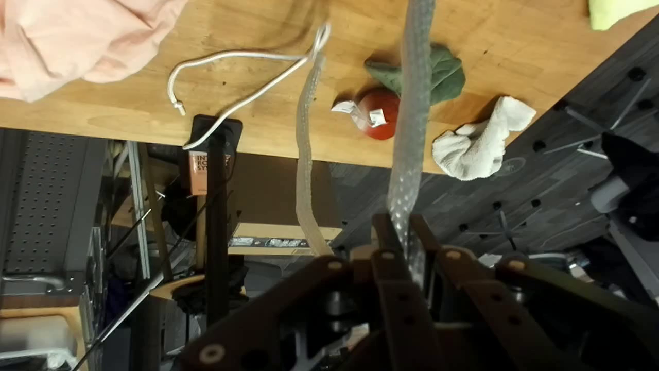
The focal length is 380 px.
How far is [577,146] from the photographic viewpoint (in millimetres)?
2569

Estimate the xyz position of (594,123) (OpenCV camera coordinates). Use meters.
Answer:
(1.607, -0.388, 2.307)

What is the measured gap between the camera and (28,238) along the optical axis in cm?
98.0

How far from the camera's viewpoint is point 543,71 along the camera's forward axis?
0.641 m

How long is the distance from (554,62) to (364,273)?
66.0cm

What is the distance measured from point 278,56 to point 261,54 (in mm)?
24

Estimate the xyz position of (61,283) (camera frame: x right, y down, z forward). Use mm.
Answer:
(-681, 242, 952)

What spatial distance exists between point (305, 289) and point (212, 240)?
1.433 feet

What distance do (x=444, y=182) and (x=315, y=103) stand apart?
8.045 feet

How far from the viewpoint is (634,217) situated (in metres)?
2.031

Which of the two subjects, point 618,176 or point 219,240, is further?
point 618,176

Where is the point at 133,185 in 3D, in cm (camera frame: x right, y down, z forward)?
(-93.3, -1.1, 178.0)

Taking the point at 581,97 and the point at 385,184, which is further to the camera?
the point at 385,184

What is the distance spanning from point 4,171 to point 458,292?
1175 millimetres

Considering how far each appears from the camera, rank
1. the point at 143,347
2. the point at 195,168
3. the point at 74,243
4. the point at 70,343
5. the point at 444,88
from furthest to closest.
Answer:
the point at 143,347
the point at 195,168
the point at 74,243
the point at 70,343
the point at 444,88

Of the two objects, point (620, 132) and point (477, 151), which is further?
point (620, 132)

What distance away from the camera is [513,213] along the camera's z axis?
11.692ft

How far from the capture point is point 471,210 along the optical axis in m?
3.400

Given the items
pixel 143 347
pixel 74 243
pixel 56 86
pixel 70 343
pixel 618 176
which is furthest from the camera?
pixel 143 347

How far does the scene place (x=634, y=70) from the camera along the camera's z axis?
209.6 centimetres

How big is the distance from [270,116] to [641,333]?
0.571m

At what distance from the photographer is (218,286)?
1.568 feet

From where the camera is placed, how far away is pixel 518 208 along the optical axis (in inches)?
137.33
